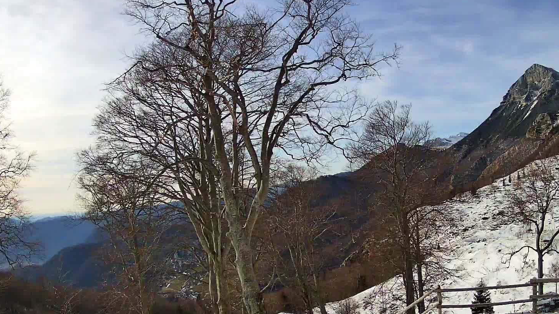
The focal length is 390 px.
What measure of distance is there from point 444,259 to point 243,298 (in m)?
13.4

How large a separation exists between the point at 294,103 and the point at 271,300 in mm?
28966

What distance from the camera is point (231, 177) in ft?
32.9

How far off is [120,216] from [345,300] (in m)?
24.3

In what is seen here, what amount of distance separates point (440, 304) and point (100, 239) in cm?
1635

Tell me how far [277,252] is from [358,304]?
712 inches

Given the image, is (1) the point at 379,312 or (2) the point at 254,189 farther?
(1) the point at 379,312

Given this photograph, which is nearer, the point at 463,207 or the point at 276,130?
the point at 276,130

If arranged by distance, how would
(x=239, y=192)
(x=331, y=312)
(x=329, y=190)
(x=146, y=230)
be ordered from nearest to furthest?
(x=239, y=192) < (x=146, y=230) < (x=329, y=190) < (x=331, y=312)

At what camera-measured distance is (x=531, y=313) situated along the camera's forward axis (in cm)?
1002

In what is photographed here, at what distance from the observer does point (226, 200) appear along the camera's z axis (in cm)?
978

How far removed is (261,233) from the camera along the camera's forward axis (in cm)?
2063

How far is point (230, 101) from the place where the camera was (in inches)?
392

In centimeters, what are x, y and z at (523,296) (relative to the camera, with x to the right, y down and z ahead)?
(1566, 901, 2391)

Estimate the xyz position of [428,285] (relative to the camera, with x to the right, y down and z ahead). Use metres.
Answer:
(7.79, 6.72, 19.83)

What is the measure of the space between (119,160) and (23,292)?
178 feet

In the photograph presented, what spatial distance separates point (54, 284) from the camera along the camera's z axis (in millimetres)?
36245

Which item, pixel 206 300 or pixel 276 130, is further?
pixel 206 300

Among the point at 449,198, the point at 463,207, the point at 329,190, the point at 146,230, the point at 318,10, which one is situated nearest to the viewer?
the point at 318,10

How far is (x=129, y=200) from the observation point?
10147 mm

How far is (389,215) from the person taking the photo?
1713cm

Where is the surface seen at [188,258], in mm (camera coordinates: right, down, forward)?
(-6500, 7383, 29088)

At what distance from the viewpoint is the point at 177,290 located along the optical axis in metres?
60.3
